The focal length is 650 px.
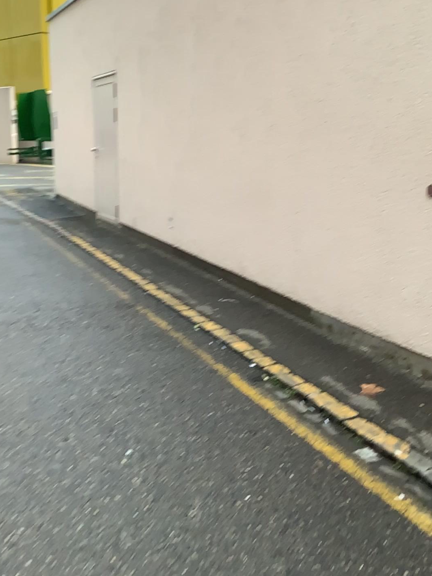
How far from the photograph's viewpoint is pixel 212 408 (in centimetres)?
353

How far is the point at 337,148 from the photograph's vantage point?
14.5 ft

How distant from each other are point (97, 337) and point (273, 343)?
1.22 m

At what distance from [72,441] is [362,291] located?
2.18 metres

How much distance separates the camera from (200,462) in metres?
2.94

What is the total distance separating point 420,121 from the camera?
12.1ft

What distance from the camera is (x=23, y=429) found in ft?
10.2

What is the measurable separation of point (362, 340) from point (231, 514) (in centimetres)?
214

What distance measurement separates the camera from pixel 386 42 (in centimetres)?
387

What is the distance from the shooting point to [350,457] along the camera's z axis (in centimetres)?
308

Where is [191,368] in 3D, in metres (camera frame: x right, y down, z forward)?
(-0.15, 0.50, 4.07)

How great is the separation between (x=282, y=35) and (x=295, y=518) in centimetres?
361

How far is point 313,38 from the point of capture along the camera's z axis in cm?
452

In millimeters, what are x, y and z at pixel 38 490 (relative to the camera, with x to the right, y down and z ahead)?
(-712, 812, 2622)

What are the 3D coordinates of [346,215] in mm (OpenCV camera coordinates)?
(883, -487, 4375)

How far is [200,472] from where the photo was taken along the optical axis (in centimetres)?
286
